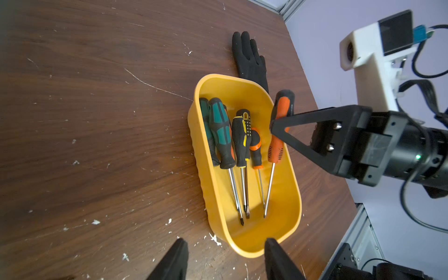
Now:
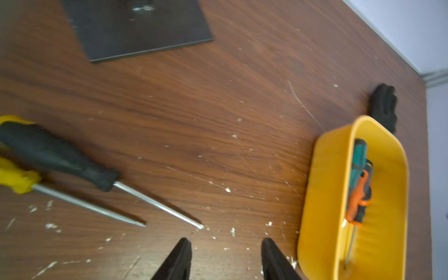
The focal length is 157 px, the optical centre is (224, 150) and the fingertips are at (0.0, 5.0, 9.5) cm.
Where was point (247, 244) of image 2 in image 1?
[151, 256]
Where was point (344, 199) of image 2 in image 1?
[209, 162]
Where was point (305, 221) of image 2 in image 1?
[204, 196]
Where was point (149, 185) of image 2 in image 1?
out of view
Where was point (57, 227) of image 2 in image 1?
out of view
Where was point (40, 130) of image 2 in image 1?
out of view
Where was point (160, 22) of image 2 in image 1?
out of view
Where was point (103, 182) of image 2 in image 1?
out of view
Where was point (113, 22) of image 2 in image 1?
out of view
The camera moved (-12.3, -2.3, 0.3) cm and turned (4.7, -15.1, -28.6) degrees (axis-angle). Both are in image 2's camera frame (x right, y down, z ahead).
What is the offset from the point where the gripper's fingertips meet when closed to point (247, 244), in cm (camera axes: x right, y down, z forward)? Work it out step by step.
In image 1: (151, 256)
Lens distortion: small
Corrected for the turn = (151, 256) rotated by (-4.7, 15.1, 28.6) degrees = (153, 225)
Parallax in x = 153 - 247 = -94 px
Pixels from centre = 153 - 224 = -71 px
Depth = (focal length * move right - pixels from centre * move ahead) / parallax = (157 * (-12.3) - (-71) * 0.3) / (-94) = (-1931.1 - (-21.3)) / (-94) = -1909.8 / (-94) = 20.3 cm
Right of the camera ≈ 3.0 cm
Down from the camera ≈ 11.3 cm
From the fingertips = (right, down, depth) - fingertips = (3.0, 11.3, 20.3) - (0.0, 5.0, 9.5) = (3.0, 6.3, 10.8) cm
Would closing now pinch that exact spot? no
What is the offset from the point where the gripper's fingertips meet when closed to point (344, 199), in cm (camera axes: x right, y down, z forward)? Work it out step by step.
In image 1: (209, 162)
Lens distortion: small
Corrected for the turn = (209, 162) rotated by (-4.7, 15.1, 28.6) degrees = (242, 176)
Parallax in x = 242 - 344 = -102 px
Pixels from centre = 242 - 224 = 18 px
Depth = (focal length * move right - pixels from centre * move ahead) / parallax = (157 * (-12.3) - 18 * 0.3) / (-102) = (-1931.1 - 5.4) / (-102) = -1936.5 / (-102) = 19.0 cm
Right of the camera ≈ 14.5 cm
Down from the camera ≈ 5.5 cm
From the fingertips = (right, down, depth) - fingertips = (14.5, 5.5, 19.0) - (0.0, 5.0, 9.5) = (14.5, 0.5, 9.5) cm
Would closing now pinch that exact spot? no
